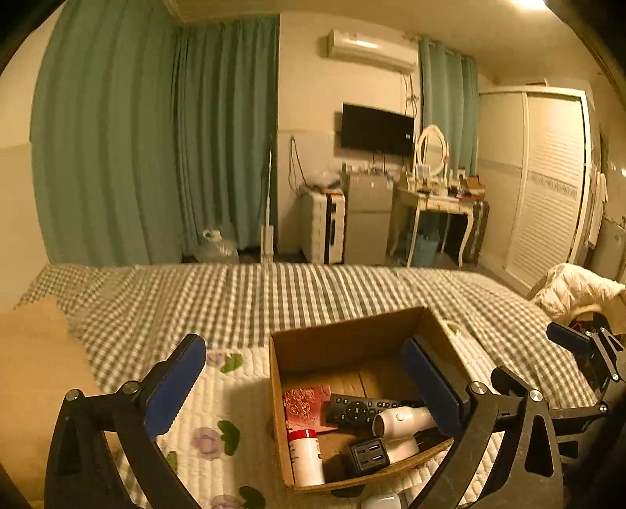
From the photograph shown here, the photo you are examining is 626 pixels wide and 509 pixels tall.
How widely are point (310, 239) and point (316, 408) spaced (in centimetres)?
167.8

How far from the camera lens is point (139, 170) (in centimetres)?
118.2

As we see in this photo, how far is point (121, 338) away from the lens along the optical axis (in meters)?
0.33

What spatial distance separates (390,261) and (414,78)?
197.4cm

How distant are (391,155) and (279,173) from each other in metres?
1.08

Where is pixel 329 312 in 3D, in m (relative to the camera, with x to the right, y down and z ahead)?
(0.048, 0.083, 0.448)

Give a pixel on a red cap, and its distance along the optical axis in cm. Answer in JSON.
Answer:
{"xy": [303, 434], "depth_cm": 23.7}

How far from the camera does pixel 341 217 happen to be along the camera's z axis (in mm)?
1833

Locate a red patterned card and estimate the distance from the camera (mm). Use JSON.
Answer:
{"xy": [307, 403], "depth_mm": 293}

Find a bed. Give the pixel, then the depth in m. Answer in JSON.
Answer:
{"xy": [243, 298], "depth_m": 0.474}

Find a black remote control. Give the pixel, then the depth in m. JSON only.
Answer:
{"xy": [364, 409], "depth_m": 0.269}

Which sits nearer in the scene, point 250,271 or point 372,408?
point 372,408

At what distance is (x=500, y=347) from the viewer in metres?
0.33

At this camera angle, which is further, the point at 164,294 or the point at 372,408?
the point at 164,294

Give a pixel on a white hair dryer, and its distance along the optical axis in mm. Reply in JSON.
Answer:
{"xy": [403, 421], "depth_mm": 216}

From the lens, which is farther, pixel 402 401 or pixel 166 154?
pixel 166 154

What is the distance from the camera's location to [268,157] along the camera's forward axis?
2007 mm

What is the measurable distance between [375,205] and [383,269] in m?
1.46

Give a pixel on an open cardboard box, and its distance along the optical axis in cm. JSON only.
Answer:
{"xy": [352, 345], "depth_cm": 32.1}

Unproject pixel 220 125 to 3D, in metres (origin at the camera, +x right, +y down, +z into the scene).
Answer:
(-0.737, -1.264, 1.779)

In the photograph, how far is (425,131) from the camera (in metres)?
1.86

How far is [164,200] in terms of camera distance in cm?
164.4

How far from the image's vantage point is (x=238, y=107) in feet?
5.65
